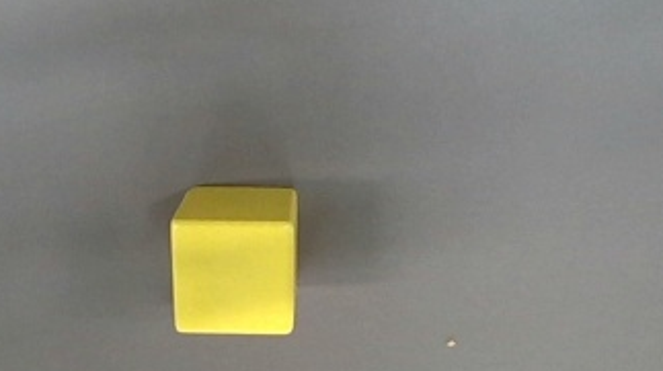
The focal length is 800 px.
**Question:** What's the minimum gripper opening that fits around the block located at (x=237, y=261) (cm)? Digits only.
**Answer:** 5.0

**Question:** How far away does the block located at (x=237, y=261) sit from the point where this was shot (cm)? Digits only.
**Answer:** 31.9

